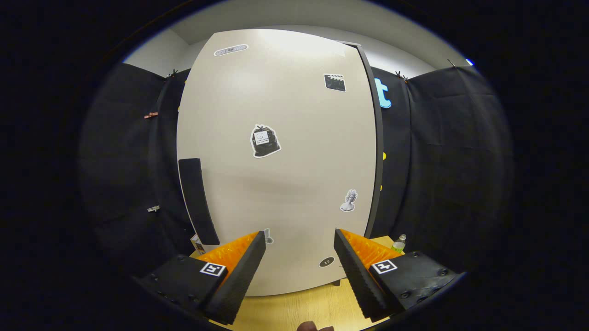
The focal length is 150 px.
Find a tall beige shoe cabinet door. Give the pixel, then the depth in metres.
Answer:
(281, 165), 0.235 metres

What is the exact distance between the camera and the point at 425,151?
0.751 m

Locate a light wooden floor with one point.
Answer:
(299, 308)

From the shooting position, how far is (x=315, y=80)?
0.225m

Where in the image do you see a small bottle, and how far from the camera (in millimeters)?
(399,243), 455 millimeters

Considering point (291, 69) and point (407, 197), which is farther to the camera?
point (407, 197)

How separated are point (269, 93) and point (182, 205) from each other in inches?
33.92

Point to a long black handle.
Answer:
[199,201]

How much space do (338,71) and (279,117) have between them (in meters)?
0.176

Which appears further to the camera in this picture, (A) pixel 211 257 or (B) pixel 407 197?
(B) pixel 407 197

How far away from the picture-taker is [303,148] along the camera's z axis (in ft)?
0.786

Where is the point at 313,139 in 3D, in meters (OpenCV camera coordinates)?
(0.026, -0.059, 0.241)

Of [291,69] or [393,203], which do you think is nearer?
[291,69]

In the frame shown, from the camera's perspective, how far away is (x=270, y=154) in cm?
22.8

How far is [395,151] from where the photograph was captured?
84.2cm

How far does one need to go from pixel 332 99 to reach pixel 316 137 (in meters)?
0.088

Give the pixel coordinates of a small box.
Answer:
(198, 244)

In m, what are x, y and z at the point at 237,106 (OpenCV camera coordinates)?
(-0.094, -0.116, 0.202)

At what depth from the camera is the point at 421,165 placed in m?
0.784

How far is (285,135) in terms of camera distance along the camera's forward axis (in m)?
0.229

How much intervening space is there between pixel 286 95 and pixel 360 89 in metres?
0.161

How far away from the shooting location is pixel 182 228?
67.6 cm
